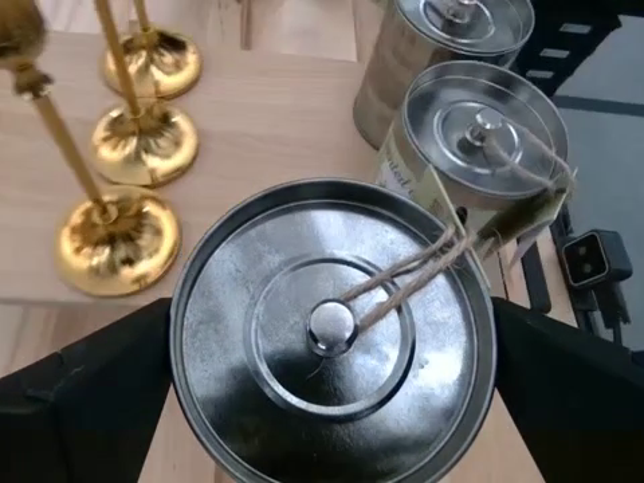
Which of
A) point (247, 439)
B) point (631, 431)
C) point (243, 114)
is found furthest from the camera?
point (243, 114)

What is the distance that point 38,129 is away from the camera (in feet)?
0.843

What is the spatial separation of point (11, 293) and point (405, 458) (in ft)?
0.708

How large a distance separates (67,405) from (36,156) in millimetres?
244

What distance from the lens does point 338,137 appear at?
295mm

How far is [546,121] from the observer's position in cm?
20.5

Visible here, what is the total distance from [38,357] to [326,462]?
0.335 meters

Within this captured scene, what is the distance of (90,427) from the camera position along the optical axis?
0.214 ft

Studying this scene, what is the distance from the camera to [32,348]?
0.333m

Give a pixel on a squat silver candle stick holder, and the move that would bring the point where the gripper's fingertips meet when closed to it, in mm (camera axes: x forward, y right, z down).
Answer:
[329,329], offset (-15, -1, -1)

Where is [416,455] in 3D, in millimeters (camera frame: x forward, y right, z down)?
(93, 20, 46)

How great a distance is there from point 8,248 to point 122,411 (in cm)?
20.0

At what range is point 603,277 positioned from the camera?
41.3 centimetres

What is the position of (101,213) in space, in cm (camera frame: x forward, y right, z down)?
(20.5, -10.8, -1.3)

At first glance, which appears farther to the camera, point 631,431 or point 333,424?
point 333,424

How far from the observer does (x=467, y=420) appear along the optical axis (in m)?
0.095

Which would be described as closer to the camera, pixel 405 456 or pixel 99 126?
pixel 405 456

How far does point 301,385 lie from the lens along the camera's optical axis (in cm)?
9.4
